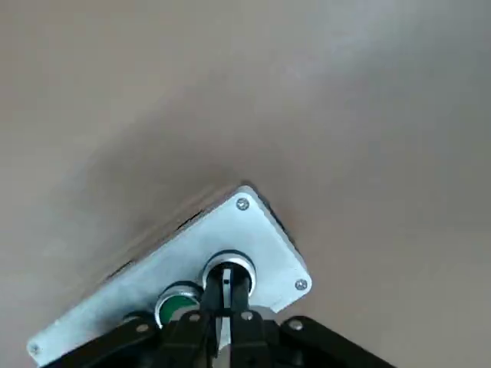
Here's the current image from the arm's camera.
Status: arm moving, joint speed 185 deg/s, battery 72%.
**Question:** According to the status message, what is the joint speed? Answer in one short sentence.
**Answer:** The joint speed is 185 deg/s.

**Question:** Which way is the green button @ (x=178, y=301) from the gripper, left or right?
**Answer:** Left

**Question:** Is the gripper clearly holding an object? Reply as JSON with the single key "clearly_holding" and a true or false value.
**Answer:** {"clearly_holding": false}

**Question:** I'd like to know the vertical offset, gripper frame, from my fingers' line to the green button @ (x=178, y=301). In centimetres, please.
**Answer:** 0.8 centimeters down

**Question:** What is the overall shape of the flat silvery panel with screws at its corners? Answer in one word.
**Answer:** Rectangle

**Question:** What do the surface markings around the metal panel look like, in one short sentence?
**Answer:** The plain beige surface has soft, blurry darker shading near the panel.

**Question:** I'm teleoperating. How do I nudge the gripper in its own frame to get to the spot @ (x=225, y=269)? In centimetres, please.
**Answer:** 0.2 centimeters to the left; 1.0 centimeters up; 0.2 centimeters forward

